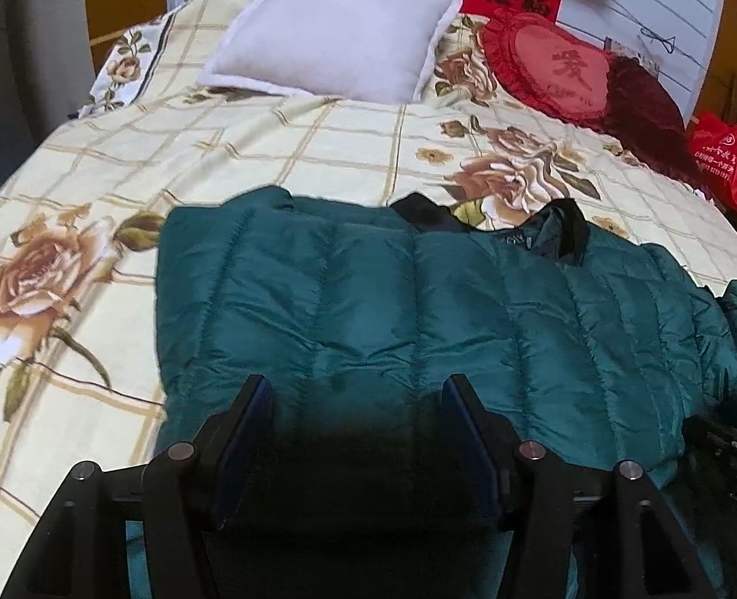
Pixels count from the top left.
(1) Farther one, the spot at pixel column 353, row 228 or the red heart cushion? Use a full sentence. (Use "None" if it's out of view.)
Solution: Ranking the spot at pixel column 353, row 228 and the red heart cushion by depth, the farther comes out as the red heart cushion.
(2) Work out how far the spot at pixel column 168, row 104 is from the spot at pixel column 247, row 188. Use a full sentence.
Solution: Measured in 3D, the distance from the spot at pixel column 168, row 104 to the spot at pixel column 247, row 188 is 0.348m.
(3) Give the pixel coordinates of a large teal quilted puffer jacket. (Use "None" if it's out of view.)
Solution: column 416, row 306
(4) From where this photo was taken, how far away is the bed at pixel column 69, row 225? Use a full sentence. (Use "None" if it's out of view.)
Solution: In this image, the depth of the bed at pixel column 69, row 225 is roughly 0.261m.
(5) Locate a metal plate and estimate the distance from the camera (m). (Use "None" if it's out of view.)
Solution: None
